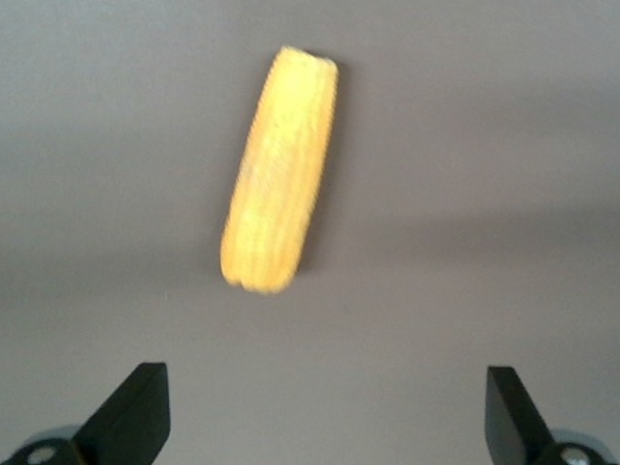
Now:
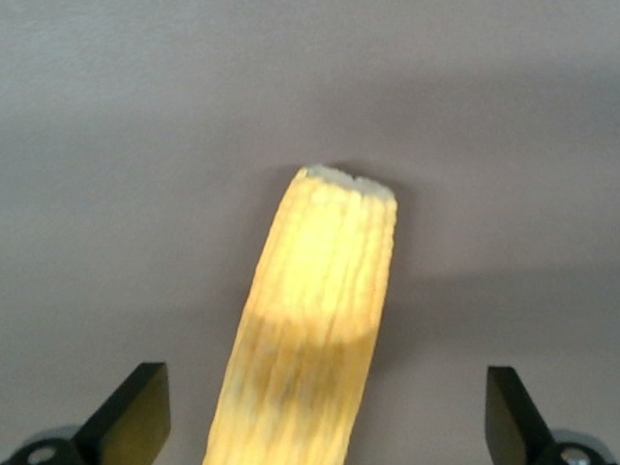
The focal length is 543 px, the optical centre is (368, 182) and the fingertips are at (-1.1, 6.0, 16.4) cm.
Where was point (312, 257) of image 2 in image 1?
[289, 91]
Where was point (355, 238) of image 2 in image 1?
[312, 81]
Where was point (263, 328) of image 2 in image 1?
[262, 131]
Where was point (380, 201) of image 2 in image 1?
[327, 63]
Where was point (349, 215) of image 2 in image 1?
[309, 67]
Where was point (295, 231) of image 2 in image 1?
[280, 78]
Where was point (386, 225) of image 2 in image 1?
[329, 76]
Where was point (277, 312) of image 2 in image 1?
[270, 121]
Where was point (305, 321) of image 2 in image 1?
[284, 125]
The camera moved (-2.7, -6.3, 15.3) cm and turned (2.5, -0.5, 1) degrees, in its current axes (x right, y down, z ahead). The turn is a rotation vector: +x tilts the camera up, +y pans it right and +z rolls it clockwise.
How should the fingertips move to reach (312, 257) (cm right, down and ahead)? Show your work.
Same point in image 1: (289, 91)
Lens distortion: small
Without the rotation = (289, 91) rotated by (-2.5, 0.5, -1) degrees = (293, 117)
Shift in y = 117 - 257 = -140 px
Pixels from centre = 117 - 182 = -65 px
Depth = (focal length * move down - pixels from centre * move ahead) / shift = (543 * (-6.3) - (-65) * 15.3) / (-140) = (-3420.9 - (-994.5)) / (-140) = -2426.4 / (-140) = 17.3 cm
Right of the camera = (x - centre x) * depth / focal length = (312 - 368) * 17.3 / 543 = -1.8 cm
Down from the camera = (y - centre y) * depth / focal length = (257 - 182) * 17.3 / 543 = 2.4 cm
Offset = (right, down, depth) - fingertips = (-1.8, 2.4, 17.3) - (-1.1, 6.0, 16.4) = (-0.7, -3.6, 0.9) cm
Is that point where the fingertips would close? no
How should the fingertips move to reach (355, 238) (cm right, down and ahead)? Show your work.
Same point in image 1: (312, 81)
Lens distortion: small
Without the rotation = (312, 81) rotated by (-2.5, 0.5, -1) degrees = (316, 106)
Shift in y = 106 - 238 = -132 px
Pixels from centre = 106 - 182 = -76 px
Depth = (focal length * move down - pixels from centre * move ahead) / shift = (543 * (-6.3) - (-76) * 15.3) / (-132) = (-3420.9 - (-1162.8)) / (-132) = -2258.1 / (-132) = 17.1 cm
Right of the camera = (x - centre x) * depth / focal length = (355 - 368) * 17.1 / 543 = -0.4 cm
Down from the camera = (y - centre y) * depth / focal length = (238 - 182) * 17.1 / 543 = 1.8 cm
Offset = (right, down, depth) - fingertips = (-0.4, 1.8, 17.1) - (-1.1, 6.0, 16.4) = (0.7, -4.2, 0.7) cm
Is that point where the fingertips would close? no
